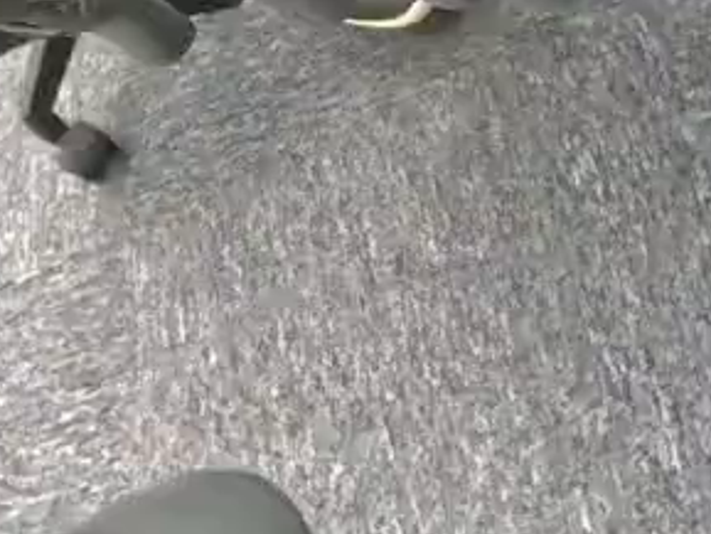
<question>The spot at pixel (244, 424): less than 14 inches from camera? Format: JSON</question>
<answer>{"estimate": false}</answer>
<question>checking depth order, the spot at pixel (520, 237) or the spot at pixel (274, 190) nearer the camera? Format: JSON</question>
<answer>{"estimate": "spot at pixel (520, 237)"}</answer>
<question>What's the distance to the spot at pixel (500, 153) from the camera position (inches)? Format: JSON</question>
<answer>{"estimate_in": 32.3}</answer>
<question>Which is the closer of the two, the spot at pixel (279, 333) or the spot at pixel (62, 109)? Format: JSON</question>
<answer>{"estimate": "spot at pixel (279, 333)"}</answer>
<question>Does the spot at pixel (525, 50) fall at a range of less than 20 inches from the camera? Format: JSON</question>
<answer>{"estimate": false}</answer>
